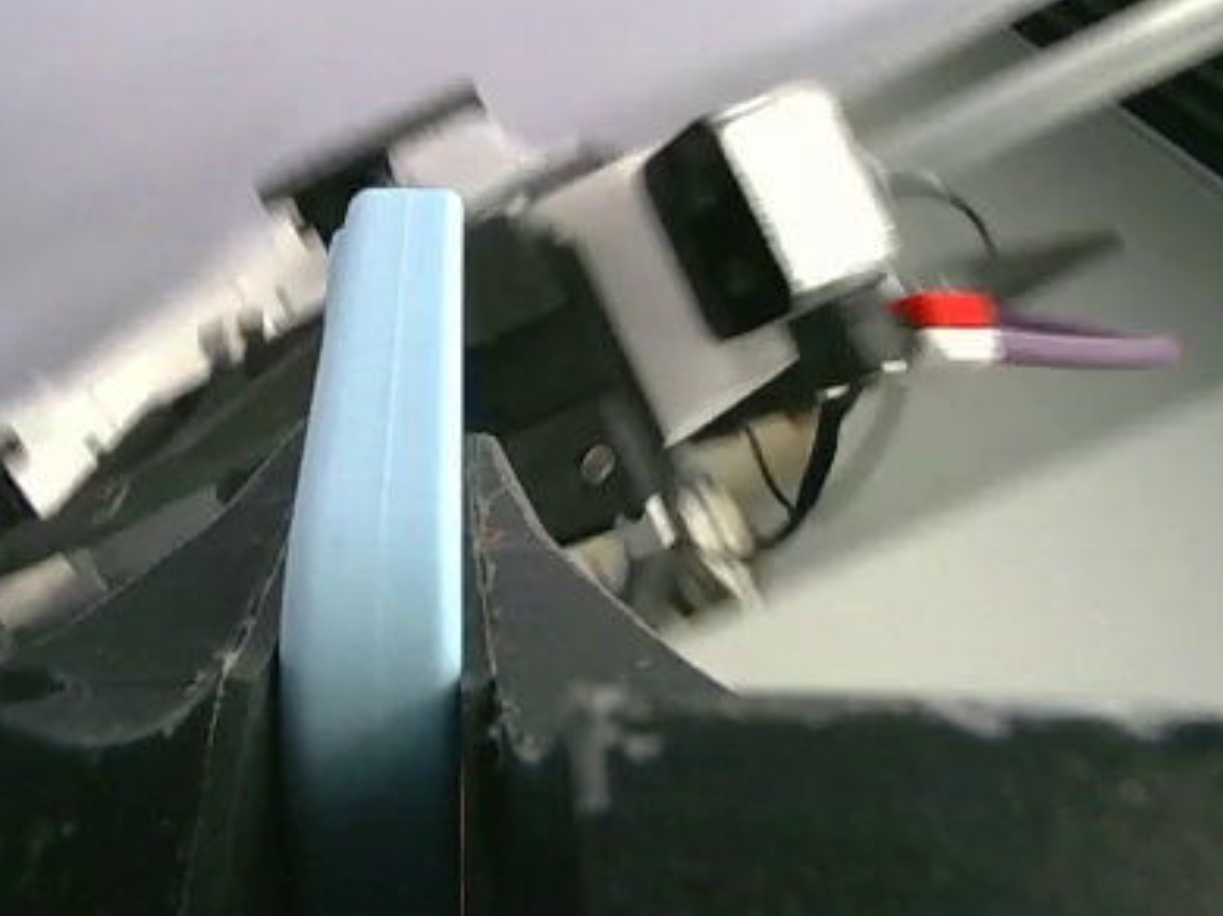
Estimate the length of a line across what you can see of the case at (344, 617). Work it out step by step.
Real size ≈ 1.3 cm
Endpoints: (280, 617), (462, 617)
Size in the image = 462 - 280 = 182 px
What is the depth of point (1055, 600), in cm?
231.0
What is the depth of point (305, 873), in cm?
7.8
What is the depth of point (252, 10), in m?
0.757
